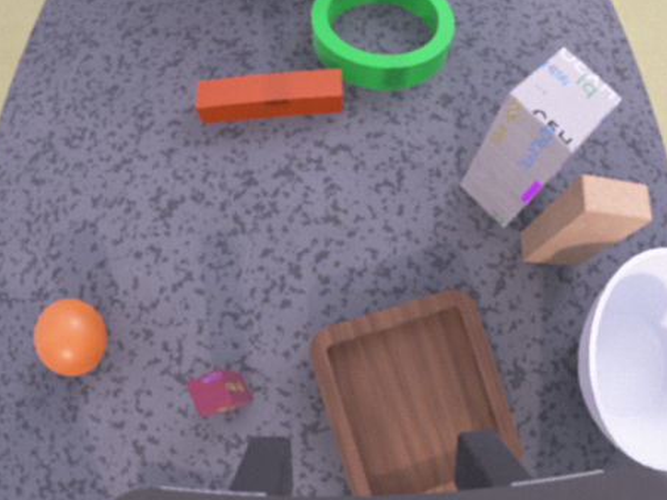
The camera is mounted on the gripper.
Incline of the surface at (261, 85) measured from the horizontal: 0 deg
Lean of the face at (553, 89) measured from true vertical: 90 deg
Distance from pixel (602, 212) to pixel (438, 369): 12 cm
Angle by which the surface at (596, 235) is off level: 90 deg
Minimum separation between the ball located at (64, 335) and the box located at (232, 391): 6 cm
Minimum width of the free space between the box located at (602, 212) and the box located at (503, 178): 1 cm
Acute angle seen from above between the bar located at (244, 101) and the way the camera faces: 90 deg
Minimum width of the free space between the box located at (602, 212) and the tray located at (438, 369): 5 cm
